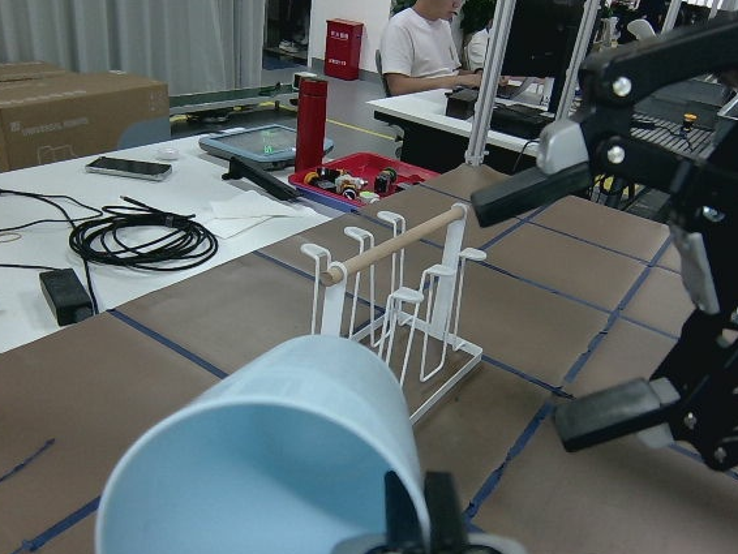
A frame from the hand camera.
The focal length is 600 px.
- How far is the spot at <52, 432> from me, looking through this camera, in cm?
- 54.2 centimeters
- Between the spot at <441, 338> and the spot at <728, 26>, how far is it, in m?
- 0.588 meters
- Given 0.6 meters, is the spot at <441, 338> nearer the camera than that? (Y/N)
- N
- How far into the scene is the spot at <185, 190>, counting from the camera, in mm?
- 1270 millimeters
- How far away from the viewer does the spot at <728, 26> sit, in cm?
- 17.1 centimeters
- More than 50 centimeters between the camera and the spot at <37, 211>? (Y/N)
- Y
